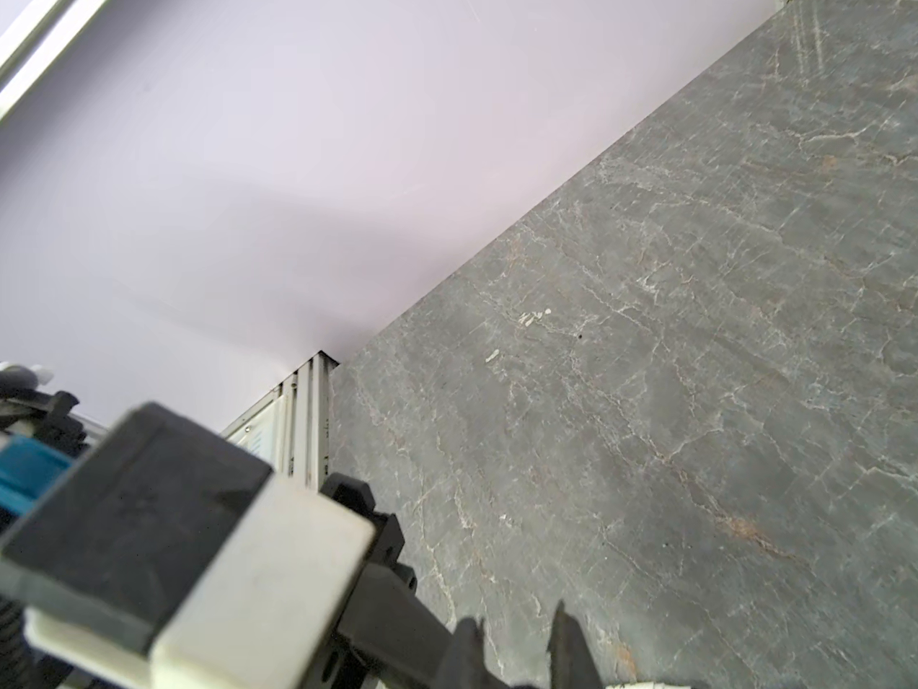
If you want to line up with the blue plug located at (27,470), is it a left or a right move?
Relative to the gripper, the blue plug located at (27,470) is on the left.
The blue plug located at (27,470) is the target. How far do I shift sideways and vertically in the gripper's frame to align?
The alignment correction needed for the blue plug located at (27,470) in the gripper's frame is 8.1 cm to the left and 3.7 cm up.
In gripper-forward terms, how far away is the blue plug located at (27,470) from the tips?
The forward offset of the blue plug located at (27,470) from the gripper's fingertips along the tool axis is 0.5 cm.
